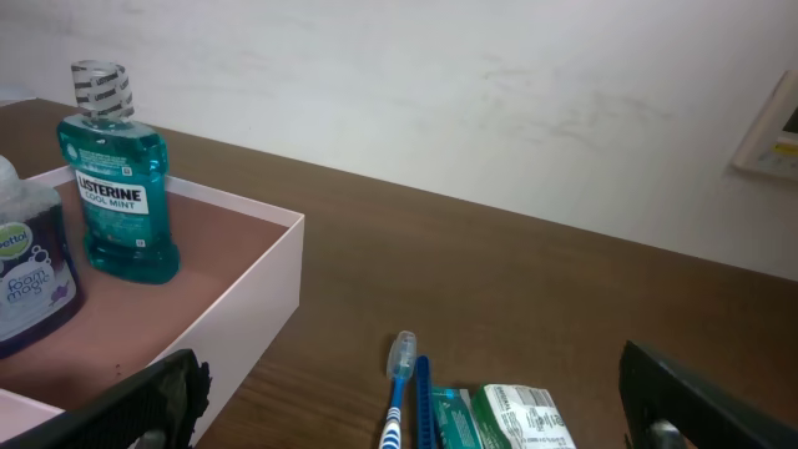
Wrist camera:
### Tearing strips off a print of this image starting at its top, which of the teal mouthwash bottle at 112,147 or the smaller bottle at 40,287 is torn away first?
the teal mouthwash bottle

### Which direction, left or right as seen in the image, should the smaller bottle at 40,287 be nudged to get it closer to the blue toothbrush at 403,349?
right

### Tap the smaller bottle at 40,287 on its side nearest the blue toothbrush at 403,349. Does it scoot left or right as the camera sees it?
left

### To tap the teal mouthwash bottle at 112,147 on the edge nearest to the gripper, which edge should the gripper aim for, right or left as seen by the camera?
right

### Sweeping upward from the bottom border of the picture, would the smaller bottle at 40,287 be reached after the teal mouthwash bottle at 112,147?
no

